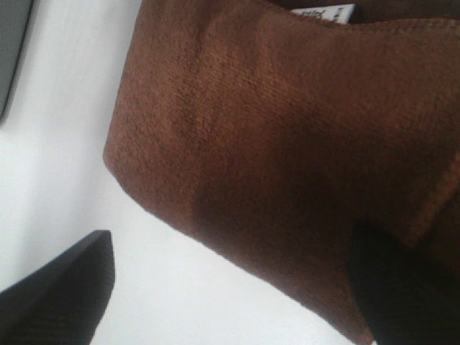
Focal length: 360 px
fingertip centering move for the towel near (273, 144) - right: 1.6cm; up: 3.2cm
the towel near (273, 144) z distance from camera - 12.8cm
